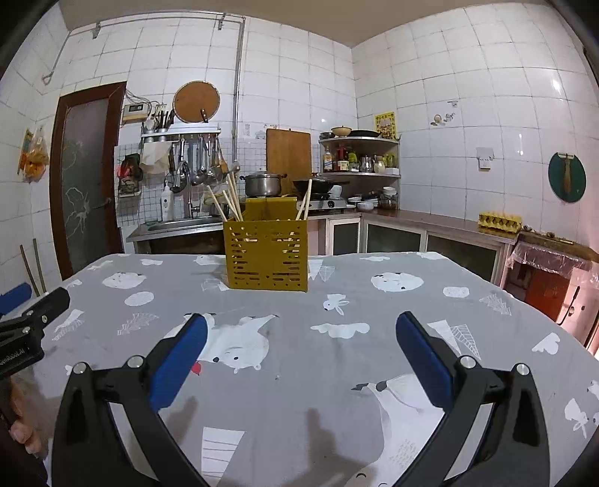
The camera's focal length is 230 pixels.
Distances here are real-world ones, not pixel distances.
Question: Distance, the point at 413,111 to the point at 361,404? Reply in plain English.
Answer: ~7.2 feet

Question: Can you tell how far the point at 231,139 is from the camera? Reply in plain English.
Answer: 5.2 feet, roughly.

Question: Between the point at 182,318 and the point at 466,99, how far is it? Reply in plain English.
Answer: Around 6.9 feet, point to point.

